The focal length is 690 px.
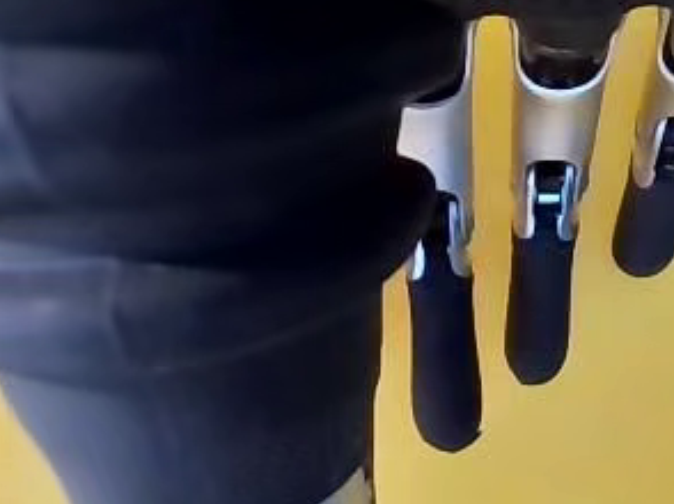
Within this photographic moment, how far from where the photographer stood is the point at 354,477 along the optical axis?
0.198 feet

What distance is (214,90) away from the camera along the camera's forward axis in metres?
0.047

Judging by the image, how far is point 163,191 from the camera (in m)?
0.047

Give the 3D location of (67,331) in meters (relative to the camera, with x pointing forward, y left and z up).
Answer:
(0.049, 0.018, -0.005)

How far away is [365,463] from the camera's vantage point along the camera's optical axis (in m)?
0.063

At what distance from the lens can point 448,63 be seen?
0.065m

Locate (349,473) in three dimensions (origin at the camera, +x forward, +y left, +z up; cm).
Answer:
(5.9, -0.1, -1.9)

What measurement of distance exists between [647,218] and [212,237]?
0.118 meters

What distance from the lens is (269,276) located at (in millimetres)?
51

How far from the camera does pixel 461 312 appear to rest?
0.134 metres

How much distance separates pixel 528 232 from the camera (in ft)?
0.455

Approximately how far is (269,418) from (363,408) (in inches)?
0.42

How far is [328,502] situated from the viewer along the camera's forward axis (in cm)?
5.7

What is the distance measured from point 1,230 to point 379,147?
27 mm

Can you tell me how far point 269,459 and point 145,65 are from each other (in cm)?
2.9

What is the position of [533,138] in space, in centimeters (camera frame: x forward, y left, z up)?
(13.1, -3.7, 2.2)

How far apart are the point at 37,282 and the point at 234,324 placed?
0.013 meters
